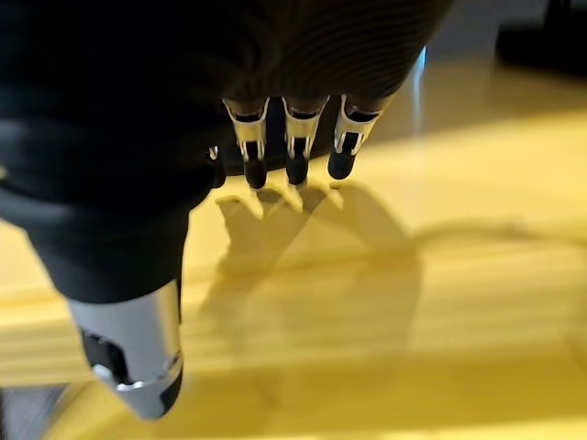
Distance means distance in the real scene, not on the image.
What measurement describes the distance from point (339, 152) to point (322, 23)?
0.087 m

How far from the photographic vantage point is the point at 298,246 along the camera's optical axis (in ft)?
0.518

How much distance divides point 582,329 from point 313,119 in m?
0.143

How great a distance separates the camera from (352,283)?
0.406 ft

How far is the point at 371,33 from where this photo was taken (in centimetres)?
6.5

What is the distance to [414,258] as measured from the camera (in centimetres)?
12.8

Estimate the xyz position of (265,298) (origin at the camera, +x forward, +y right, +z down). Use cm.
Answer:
(12.7, -0.6, 2.8)

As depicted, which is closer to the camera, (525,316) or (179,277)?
(179,277)

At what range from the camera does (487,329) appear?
0.119m

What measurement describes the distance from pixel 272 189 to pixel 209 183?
4.99 inches

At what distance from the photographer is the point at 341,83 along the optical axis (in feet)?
0.261

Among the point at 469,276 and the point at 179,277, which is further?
the point at 469,276

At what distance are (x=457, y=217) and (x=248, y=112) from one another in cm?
12.0

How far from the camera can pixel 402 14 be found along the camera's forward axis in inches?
2.44

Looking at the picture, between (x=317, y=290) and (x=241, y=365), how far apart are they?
5.1cm

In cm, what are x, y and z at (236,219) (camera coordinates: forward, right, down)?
(17.5, -2.6, -0.9)

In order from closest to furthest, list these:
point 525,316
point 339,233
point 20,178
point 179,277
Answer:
point 20,178 → point 179,277 → point 525,316 → point 339,233

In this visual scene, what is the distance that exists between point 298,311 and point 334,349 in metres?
0.024

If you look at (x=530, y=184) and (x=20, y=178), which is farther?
(x=530, y=184)

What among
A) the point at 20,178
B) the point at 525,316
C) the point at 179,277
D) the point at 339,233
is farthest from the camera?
the point at 339,233

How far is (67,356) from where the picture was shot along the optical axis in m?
0.140

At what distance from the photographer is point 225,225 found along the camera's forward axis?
17.3 centimetres

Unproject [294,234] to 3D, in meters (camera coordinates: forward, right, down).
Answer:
(0.163, 0.009, 0.000)
